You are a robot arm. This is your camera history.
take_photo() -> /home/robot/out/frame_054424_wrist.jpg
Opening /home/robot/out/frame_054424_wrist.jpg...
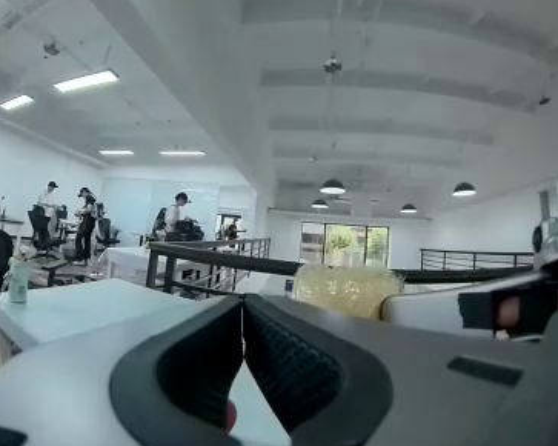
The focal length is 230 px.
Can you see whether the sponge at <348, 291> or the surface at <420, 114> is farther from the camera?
the surface at <420, 114>

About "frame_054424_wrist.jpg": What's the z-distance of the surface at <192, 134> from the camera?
16.6 ft

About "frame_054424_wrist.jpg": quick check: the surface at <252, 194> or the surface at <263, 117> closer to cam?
the surface at <263, 117>

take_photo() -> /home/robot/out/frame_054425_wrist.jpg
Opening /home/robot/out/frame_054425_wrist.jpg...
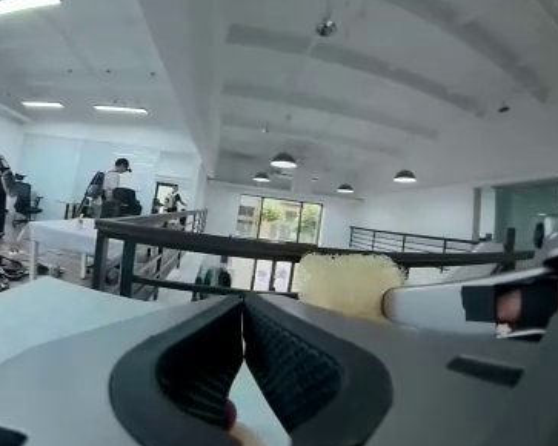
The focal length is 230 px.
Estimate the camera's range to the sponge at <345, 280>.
0.5 ft

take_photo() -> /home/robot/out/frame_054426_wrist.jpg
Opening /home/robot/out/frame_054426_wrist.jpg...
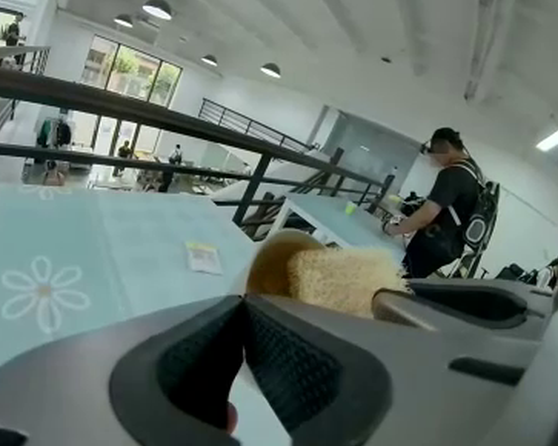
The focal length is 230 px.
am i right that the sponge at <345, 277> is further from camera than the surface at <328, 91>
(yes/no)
no

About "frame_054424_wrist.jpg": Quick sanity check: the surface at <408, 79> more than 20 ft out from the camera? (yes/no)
no

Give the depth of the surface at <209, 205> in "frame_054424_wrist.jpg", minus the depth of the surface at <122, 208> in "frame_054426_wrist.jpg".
16.1 ft

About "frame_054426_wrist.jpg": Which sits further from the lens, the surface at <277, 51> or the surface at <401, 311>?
the surface at <277, 51>

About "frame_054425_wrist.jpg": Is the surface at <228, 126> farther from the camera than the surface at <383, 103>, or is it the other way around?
the surface at <228, 126>

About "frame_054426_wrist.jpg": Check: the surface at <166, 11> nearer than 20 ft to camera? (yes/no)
yes

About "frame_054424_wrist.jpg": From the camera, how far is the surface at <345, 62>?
9.4 ft

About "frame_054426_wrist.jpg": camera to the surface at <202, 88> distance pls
19.2 ft

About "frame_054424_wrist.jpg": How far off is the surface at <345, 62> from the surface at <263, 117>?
6.3 ft

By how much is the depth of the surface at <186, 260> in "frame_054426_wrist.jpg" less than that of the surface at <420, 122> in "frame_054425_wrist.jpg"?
13.5 ft

